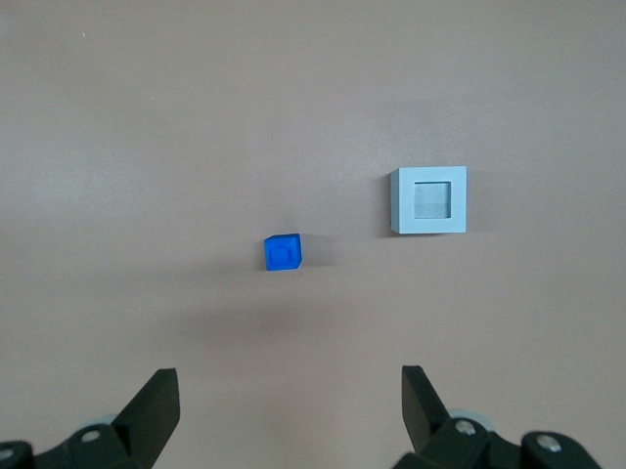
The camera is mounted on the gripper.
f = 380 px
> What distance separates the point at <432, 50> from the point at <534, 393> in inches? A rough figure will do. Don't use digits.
Twenty-three inches
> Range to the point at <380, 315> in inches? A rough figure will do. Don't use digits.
Twenty-four inches
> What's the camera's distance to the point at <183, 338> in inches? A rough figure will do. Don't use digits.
Twenty-five inches
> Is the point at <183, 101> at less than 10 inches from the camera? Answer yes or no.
No
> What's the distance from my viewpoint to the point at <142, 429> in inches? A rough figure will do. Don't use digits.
Four inches
